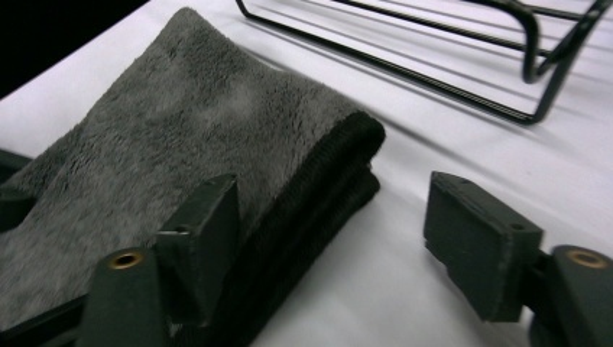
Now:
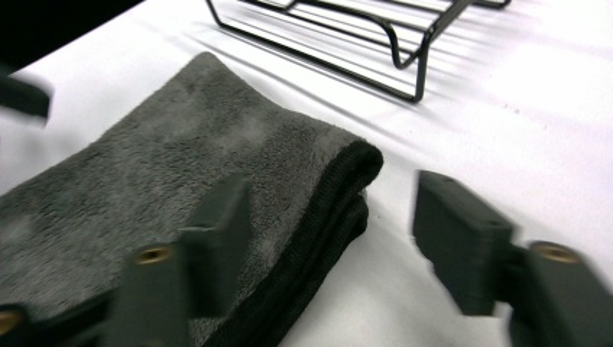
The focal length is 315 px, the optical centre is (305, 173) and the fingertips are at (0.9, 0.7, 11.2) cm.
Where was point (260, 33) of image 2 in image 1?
[299, 26]
